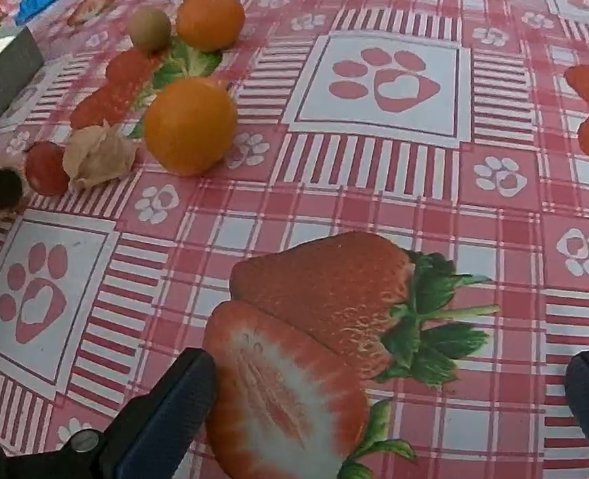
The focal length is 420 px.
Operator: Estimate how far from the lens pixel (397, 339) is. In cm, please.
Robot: Pixel (397, 339) sits about 11.4 centimetres away.
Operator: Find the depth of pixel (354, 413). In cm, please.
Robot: Close to 10.6 centimetres.
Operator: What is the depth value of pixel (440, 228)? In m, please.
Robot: Approximately 0.128 metres.
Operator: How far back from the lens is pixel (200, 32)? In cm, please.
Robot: Looks like 18.7 centimetres.
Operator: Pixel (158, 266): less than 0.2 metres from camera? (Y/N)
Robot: Y
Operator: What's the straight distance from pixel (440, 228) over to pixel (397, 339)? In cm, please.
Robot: Approximately 4.0 centimetres.
